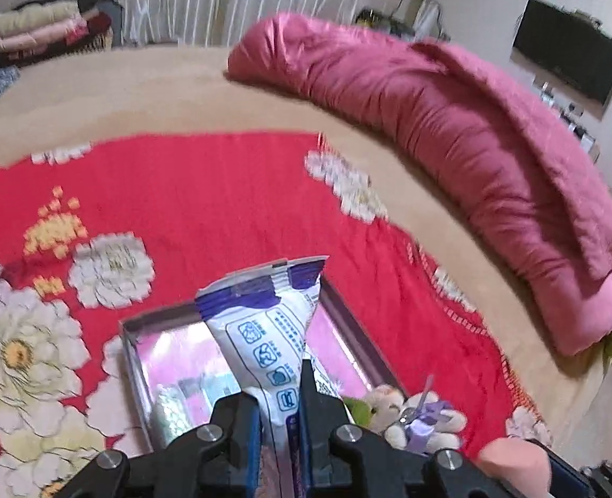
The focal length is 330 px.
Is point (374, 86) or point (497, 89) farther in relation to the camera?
point (374, 86)

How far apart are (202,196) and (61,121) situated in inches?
19.04

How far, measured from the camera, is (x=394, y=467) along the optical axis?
0.061 m

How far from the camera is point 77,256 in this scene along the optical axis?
0.328 m

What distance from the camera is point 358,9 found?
2523mm

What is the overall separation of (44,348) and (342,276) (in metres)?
0.364

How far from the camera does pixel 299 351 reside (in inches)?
4.25

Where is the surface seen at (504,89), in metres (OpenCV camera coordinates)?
(0.415, -0.341, 0.528)

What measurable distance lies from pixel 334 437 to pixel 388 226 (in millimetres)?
462

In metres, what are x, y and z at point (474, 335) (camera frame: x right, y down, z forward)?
(0.235, 0.113, 0.396)

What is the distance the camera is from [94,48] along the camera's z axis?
1.203 meters

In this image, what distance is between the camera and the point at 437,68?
70.8 cm

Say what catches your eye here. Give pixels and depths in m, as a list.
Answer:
- crinkly white-and-purple plastic packet (263, 334): 0.104 m
- small plush toy (395, 408): 0.244 m
- red floral cover (188, 190): 0.456 m

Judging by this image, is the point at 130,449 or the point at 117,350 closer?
the point at 130,449

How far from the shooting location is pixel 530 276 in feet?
1.600

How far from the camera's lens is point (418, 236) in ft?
1.767

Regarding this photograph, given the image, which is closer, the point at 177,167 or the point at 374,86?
the point at 177,167

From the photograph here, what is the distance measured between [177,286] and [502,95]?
26.79 inches
